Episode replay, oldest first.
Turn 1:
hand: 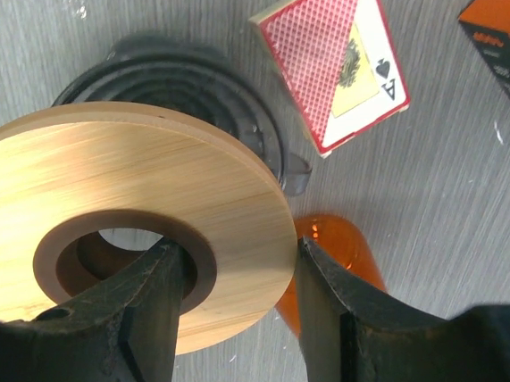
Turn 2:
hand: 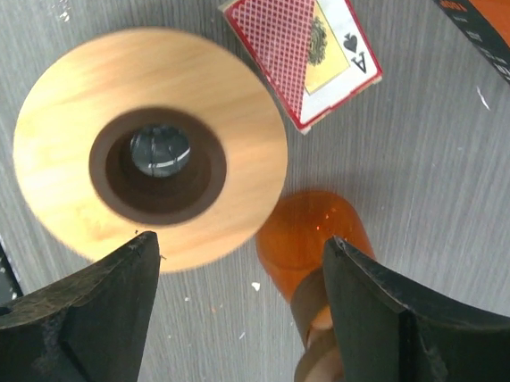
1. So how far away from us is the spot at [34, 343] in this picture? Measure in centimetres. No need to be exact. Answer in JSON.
{"answer_cm": 6}
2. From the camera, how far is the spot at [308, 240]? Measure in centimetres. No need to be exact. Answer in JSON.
{"answer_cm": 27}
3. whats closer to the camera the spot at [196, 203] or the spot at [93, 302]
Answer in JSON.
{"answer": "spot at [93, 302]"}
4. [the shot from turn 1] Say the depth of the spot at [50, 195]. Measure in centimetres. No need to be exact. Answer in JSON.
{"answer_cm": 11}
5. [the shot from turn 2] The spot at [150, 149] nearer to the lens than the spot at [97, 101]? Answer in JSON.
{"answer": false}
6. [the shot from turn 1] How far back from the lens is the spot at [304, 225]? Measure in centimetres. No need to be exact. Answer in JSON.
{"answer_cm": 29}
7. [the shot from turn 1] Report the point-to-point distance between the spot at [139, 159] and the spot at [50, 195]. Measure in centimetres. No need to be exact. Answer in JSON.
{"answer_cm": 3}
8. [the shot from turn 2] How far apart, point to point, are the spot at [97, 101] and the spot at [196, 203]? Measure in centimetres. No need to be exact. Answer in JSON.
{"answer_cm": 6}
